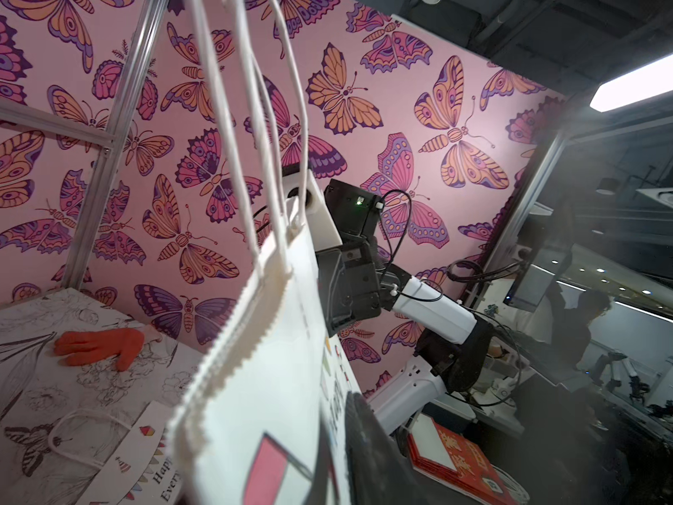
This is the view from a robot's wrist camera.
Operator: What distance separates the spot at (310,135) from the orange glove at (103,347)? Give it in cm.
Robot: Roughly 66.5 cm
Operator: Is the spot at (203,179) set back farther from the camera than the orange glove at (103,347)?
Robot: Yes
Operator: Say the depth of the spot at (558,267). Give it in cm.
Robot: Roughly 63.6 cm
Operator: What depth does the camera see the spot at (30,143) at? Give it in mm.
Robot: Roughly 502 mm
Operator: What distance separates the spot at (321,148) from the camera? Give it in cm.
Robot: Roughly 71.7 cm
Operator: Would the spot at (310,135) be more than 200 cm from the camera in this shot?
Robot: No
